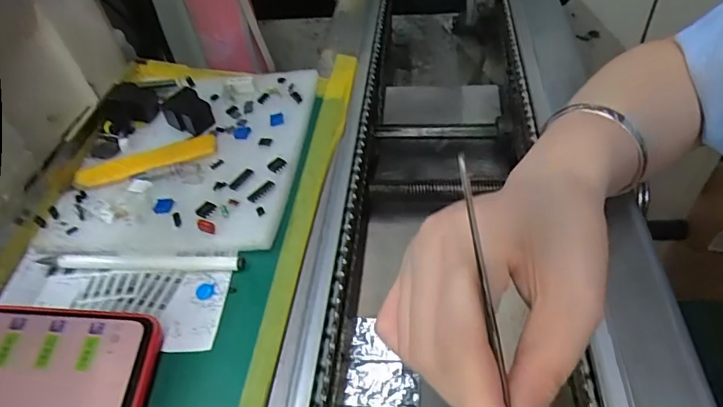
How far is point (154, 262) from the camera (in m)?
0.29
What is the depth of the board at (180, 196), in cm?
35.4
